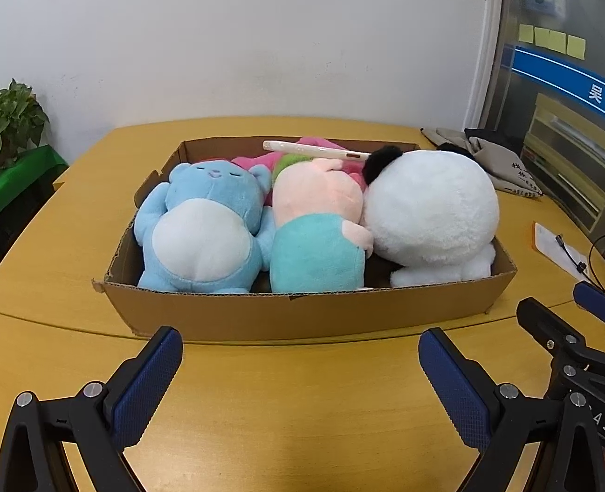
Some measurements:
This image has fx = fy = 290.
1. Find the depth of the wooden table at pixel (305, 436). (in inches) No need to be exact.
8in
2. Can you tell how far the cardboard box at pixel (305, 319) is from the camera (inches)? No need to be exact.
10in
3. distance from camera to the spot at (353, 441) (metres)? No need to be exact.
0.21m
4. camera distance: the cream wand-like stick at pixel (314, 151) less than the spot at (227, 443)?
no
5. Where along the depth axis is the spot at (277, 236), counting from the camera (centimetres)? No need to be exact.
28cm
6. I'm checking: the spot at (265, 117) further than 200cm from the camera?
no
